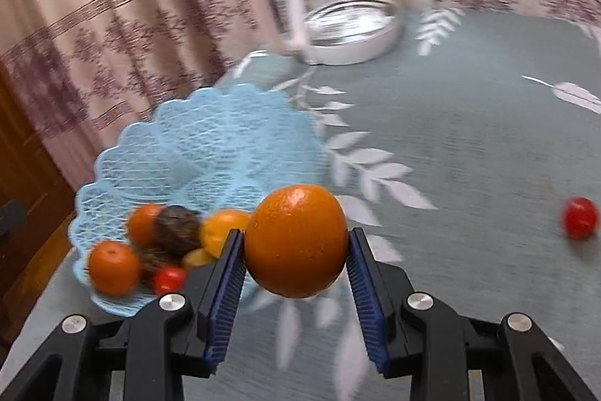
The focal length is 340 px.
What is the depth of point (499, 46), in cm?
35.3
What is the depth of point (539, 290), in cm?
15.7
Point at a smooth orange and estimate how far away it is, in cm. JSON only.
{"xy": [297, 231], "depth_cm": 10.1}
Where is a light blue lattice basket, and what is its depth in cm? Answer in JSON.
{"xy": [215, 149], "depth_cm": 31.8}
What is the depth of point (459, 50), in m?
0.370
